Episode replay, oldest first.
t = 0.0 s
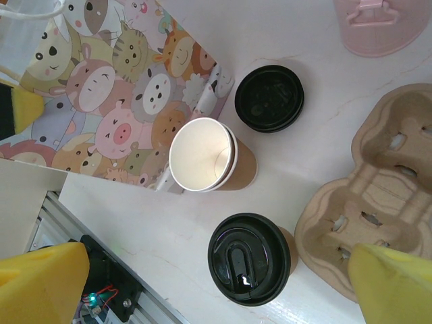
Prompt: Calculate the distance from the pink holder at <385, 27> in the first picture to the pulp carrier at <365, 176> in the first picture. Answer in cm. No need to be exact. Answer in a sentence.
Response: It comes to 15 cm.

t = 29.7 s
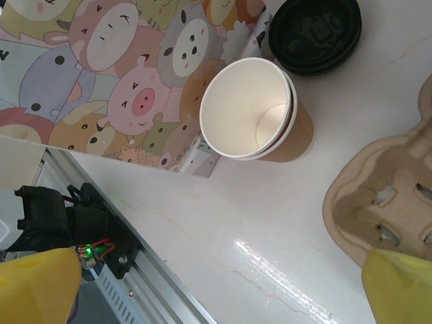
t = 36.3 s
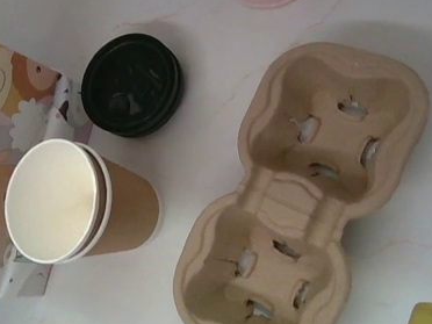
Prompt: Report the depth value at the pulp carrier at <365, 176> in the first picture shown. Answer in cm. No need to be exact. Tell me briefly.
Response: Close to 26 cm.

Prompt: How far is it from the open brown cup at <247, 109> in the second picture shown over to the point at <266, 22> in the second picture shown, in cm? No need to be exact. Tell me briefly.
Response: approx 10 cm

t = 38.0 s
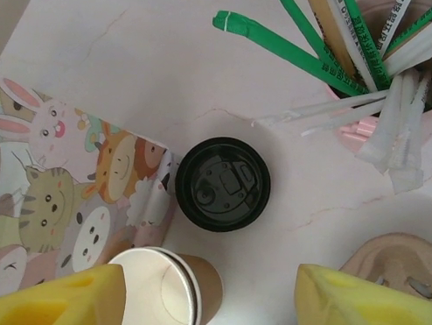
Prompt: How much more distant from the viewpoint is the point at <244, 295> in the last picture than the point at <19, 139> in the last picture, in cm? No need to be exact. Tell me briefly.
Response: 16 cm.

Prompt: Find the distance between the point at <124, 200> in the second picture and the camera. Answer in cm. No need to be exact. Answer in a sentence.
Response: The camera is 48 cm from the point at <124, 200> in the second picture.

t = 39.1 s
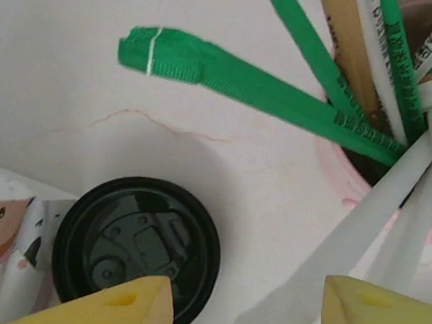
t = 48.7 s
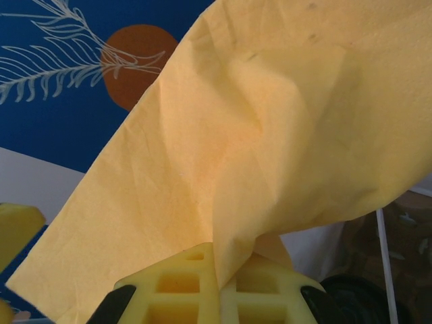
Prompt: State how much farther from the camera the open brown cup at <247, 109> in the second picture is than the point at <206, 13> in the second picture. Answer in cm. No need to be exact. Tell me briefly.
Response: Looks like 6 cm.

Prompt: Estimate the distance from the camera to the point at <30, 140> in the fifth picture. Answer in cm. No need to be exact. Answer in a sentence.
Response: The depth is 31 cm.

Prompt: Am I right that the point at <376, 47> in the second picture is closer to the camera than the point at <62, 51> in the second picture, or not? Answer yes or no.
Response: No

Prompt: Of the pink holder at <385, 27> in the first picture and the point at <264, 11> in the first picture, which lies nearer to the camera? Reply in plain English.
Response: The pink holder at <385, 27> in the first picture, by the look of it.

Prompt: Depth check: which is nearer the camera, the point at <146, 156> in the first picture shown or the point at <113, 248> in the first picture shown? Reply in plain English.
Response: The point at <146, 156> in the first picture shown, I think.

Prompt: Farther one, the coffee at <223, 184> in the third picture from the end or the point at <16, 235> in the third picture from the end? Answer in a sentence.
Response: The coffee at <223, 184> in the third picture from the end is more distant.

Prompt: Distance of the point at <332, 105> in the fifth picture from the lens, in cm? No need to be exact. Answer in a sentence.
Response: That's 17 cm.

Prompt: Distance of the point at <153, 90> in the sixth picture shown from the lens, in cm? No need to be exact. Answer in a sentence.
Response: I'd estimate 10 cm.

